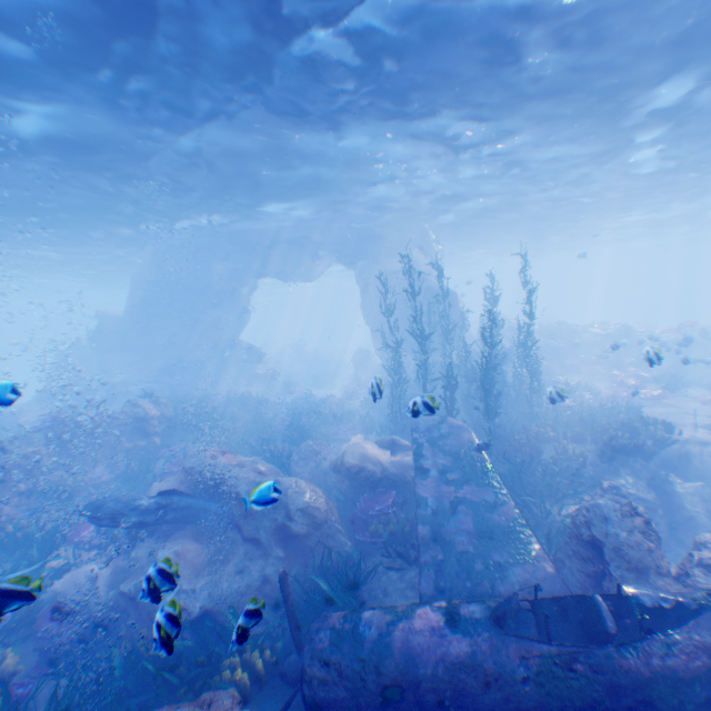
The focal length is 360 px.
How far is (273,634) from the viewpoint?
23.6 ft

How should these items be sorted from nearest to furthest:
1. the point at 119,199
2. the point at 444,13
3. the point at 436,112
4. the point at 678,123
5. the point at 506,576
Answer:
the point at 506,576 < the point at 444,13 < the point at 436,112 < the point at 678,123 < the point at 119,199

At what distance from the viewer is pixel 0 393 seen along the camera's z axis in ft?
18.5

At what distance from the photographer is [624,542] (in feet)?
19.9

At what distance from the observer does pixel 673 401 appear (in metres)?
19.5

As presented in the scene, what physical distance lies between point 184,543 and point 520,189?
23.7 m

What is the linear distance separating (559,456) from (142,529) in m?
12.8

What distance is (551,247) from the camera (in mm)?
43750

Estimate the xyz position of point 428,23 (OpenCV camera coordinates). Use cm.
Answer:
(174, -791, 848)

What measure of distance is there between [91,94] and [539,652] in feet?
51.7

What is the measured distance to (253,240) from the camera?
80.5 feet

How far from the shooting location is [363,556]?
9.05 m

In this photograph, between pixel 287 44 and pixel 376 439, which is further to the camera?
pixel 376 439

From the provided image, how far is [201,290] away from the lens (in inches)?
1083

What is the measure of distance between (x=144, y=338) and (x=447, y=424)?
26768 millimetres

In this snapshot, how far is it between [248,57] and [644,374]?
2769cm

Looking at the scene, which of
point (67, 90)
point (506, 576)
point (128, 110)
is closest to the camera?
point (506, 576)

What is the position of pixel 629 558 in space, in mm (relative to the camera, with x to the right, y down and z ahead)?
(4607, 3411, 5980)

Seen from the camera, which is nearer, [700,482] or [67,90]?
[67,90]

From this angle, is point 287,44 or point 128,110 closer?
point 287,44

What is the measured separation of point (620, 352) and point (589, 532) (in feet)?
87.1

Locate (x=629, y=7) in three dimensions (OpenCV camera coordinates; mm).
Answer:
(6548, -8327, 8500)

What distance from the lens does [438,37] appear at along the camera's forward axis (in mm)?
8922
